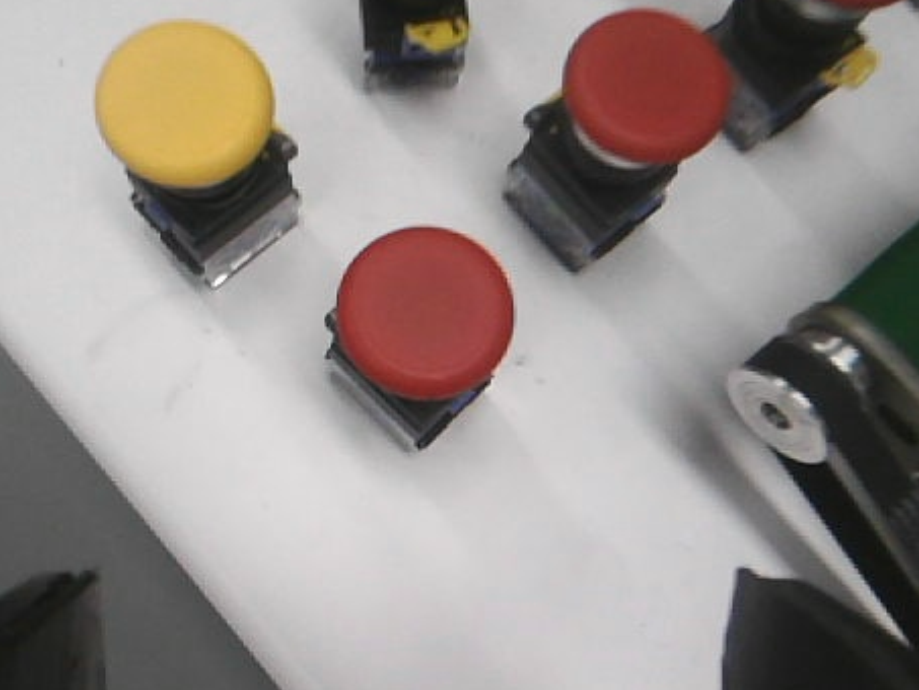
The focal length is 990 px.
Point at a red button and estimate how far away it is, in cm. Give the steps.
Location: (427, 305)
Opposite edges: (337, 313), (512, 313)
Size in the image = 512 − 337 = 175 px
Actual size ≈ 3.7 cm
Distance = focal length × actual size / size in the image = 990 × 3.7 / 175 = 20.9 cm
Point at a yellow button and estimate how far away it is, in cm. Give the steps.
Location: (183, 90)
Opposite edges: (96, 104), (272, 104)
Size in the image = 272 − 96 = 176 px
Actual size ≈ 3.7 cm
Distance = focal length × actual size / size in the image = 990 × 3.7 / 176 = 20.8 cm
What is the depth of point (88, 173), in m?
0.284
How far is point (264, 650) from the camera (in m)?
0.265
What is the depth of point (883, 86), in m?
0.309
